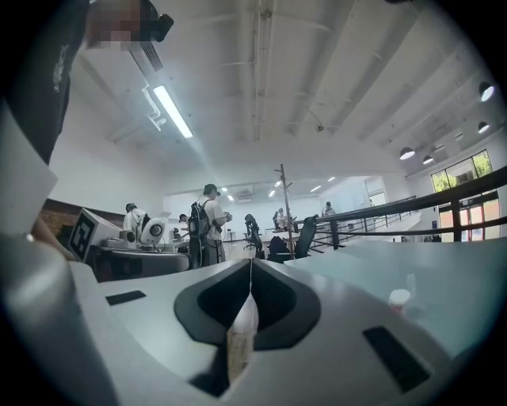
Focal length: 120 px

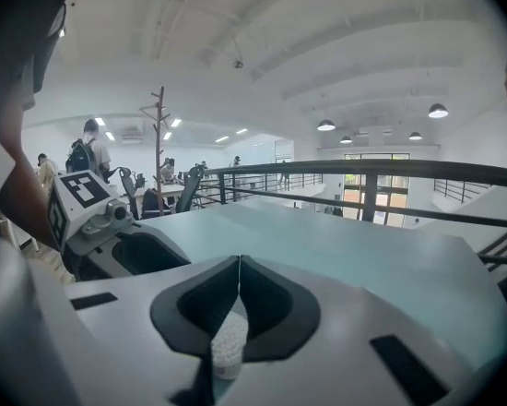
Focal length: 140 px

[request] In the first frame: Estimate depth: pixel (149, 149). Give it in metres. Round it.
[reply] 2.7 m
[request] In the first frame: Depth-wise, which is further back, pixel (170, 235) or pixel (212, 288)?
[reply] pixel (170, 235)
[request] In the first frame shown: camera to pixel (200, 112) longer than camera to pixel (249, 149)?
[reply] nope
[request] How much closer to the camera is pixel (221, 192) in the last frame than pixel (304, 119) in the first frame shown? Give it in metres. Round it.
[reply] 1.2 m
